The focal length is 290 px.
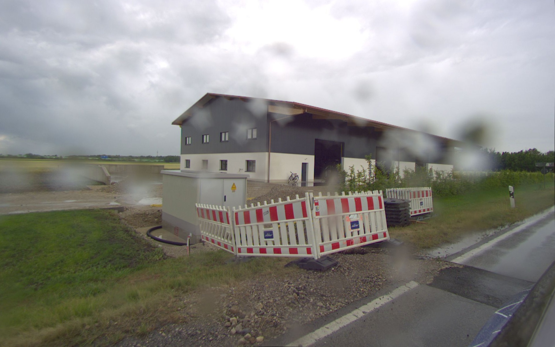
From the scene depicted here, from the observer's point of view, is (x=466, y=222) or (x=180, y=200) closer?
(x=466, y=222)

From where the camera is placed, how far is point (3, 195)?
586 inches

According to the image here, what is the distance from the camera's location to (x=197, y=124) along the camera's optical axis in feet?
136

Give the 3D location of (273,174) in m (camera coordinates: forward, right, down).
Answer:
(30.17, -0.08, 0.47)

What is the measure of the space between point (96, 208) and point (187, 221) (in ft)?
15.7

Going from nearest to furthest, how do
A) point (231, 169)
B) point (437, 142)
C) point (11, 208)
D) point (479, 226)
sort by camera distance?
point (479, 226), point (11, 208), point (231, 169), point (437, 142)

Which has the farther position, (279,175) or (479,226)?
(279,175)

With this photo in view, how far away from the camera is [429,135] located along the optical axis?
4988 cm

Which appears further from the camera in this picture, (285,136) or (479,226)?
(285,136)

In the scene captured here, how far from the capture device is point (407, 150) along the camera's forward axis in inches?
1951

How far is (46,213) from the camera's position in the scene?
399 inches

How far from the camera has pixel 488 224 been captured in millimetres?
7858

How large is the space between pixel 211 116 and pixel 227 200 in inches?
1199

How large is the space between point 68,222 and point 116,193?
30.0ft

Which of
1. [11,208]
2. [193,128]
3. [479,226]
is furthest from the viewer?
[193,128]

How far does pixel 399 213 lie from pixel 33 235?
10.5 metres

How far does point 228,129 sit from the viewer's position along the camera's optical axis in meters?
35.1

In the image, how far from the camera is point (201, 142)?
1594 inches

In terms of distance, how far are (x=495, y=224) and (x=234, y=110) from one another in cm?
2938

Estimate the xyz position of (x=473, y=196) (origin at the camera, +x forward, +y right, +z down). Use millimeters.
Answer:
(19175, 13332, 1682)

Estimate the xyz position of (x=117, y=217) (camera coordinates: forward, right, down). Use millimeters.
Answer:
(10840, -5902, 1706)

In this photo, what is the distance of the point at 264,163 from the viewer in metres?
29.7

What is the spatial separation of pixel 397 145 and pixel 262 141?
2775 cm
